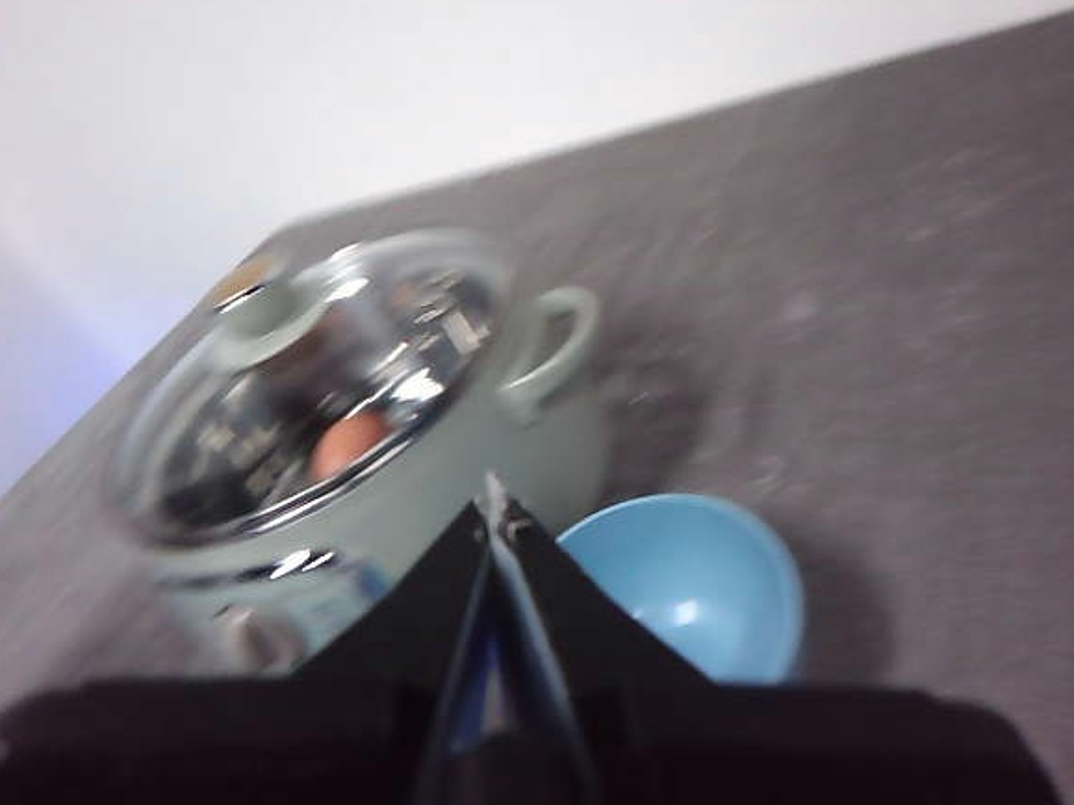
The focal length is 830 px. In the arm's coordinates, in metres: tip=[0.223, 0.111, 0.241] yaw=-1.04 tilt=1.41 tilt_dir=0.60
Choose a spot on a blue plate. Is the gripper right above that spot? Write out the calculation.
Blue plate: at (692, 564)
Where the gripper would land: below the image
Offset right in the image ~ 0.010 m
Offset up in the image ~ 0.162 m
Image right, in the arm's axes = (cos(yaw), sin(yaw)) = (cos(-1.04), sin(-1.04)) = (0.506, -0.862)
Image up, in the arm's axes = (-sin(yaw), cos(yaw)) = (0.862, 0.506)
Move = offset right * image right + offset up * image up = 0.010 * (0.506, -0.862) + 0.162 * (0.862, 0.506) = (0.145, 0.073) m
New position = tip + move = (0.223, 0.111) + (0.145, 0.073) = (0.368, 0.184) m
Distance to move = sqrt(0.145**2 + 0.073**2) = 0.162 m
Lined up (within 0.02 m)? 0.162 >= 0.02, so no
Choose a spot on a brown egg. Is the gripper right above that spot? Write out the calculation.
Brown egg: at (355, 434)
Where the gripper would land: below the image
Offset right in the image ~ -0.144 m
Offset up in the image ~ 0.271 m
Image right, in the arm's axes = (cos(yaw), sin(yaw)) = (cos(-1.04), sin(-1.04)) = (0.506, -0.862)
Image up, in the arm's axes = (-sin(yaw), cos(yaw)) = (0.862, 0.506)
Move = offset right * image right + offset up * image up = -0.144 * (0.506, -0.862) + 0.271 * (0.862, 0.506) = (0.161, 0.261) m
New position = tip + move = (0.223, 0.111) + (0.161, 0.261) = (0.384, 0.372) m
Distance to move = sqrt(0.161**2 + 0.261**2) = 0.307 m
Lined up (within 0.02 m)? 0.307 >= 0.02, so no
